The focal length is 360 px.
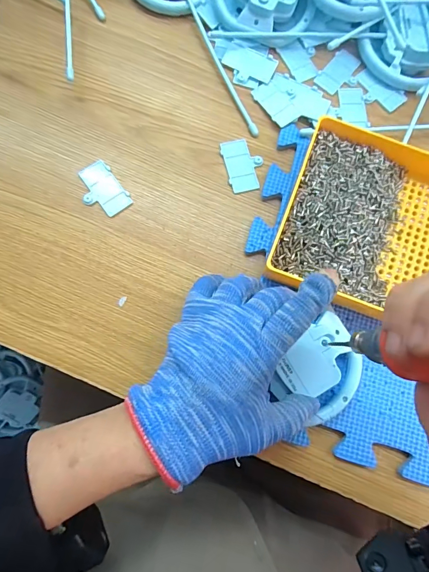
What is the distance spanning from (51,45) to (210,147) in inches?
8.05

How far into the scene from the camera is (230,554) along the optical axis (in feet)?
0.914

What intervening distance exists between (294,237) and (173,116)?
17.6 centimetres

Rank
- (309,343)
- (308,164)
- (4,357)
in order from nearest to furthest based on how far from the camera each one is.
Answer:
(309,343) < (308,164) < (4,357)

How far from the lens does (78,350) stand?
30.4 cm

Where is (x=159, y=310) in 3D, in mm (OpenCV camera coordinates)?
(-48, 22, 315)

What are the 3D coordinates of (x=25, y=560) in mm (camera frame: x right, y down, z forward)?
(-113, 164, 218)

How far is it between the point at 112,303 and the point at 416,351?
236 millimetres

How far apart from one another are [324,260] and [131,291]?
0.538 feet

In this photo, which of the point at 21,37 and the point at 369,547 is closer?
the point at 369,547

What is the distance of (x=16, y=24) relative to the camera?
1.261 ft

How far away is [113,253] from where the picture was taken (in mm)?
321

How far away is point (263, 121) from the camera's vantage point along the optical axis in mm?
356

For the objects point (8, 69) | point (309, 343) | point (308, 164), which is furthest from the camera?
point (8, 69)

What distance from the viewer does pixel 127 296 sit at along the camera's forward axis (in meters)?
0.314

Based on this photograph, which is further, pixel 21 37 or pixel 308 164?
pixel 21 37

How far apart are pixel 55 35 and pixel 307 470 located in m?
0.488

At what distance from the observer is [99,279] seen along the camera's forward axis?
31.5 cm

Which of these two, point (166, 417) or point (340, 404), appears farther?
point (340, 404)

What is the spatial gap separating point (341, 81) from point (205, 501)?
0.424 meters

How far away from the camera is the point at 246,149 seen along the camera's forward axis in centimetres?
35.0

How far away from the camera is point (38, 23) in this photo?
1.267 ft

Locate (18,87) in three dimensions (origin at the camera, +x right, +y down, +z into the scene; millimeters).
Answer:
(-195, -198, 360)
